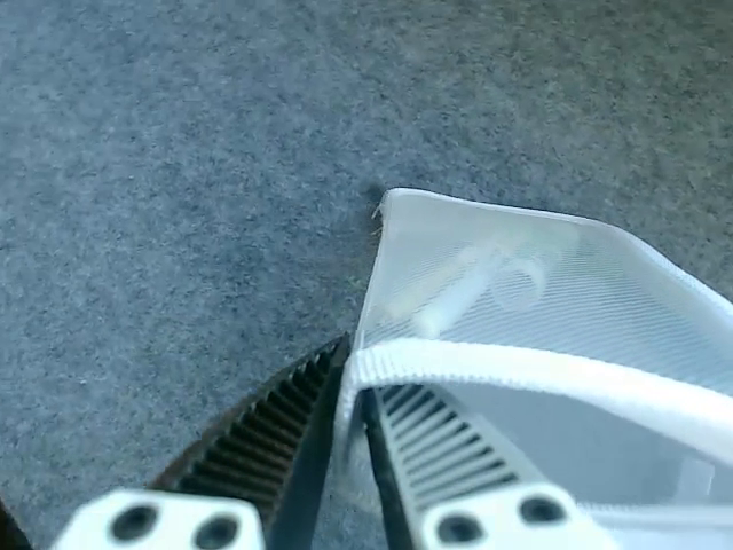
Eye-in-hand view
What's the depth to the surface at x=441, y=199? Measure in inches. about 11.5 inches
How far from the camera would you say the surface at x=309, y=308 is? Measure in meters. about 0.282 meters
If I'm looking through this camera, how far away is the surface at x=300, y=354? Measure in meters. about 0.274 meters
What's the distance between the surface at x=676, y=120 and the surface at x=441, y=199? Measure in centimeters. about 15.6 centimeters
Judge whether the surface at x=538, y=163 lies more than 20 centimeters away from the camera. yes
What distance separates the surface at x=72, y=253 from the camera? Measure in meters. about 0.291 meters
